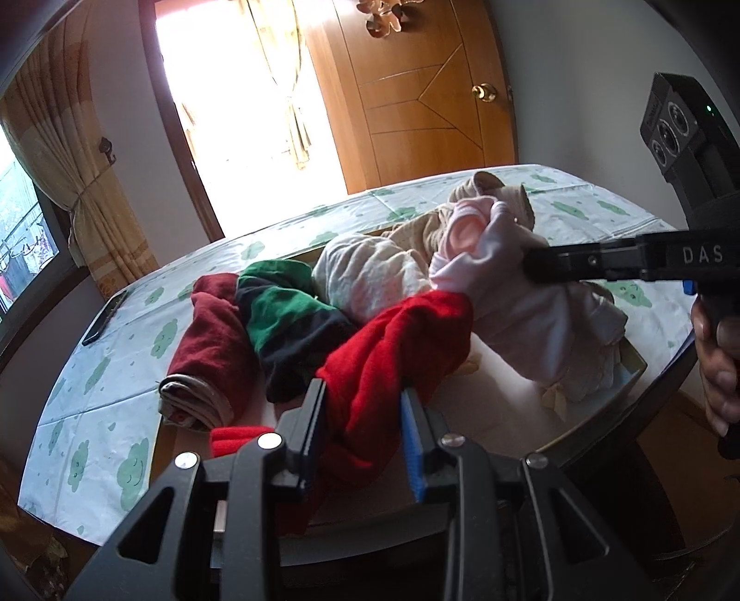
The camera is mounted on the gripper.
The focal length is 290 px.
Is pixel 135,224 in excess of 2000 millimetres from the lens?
no
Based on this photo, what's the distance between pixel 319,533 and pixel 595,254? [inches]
Somewhere around 7.2 inches.
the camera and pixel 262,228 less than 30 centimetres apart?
no
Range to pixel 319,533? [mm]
It's 105 millimetres away.
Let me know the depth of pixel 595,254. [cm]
Pixel 595,254 sits about 9.4 centimetres away.
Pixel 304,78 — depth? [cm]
Estimated at 168.6 centimetres.
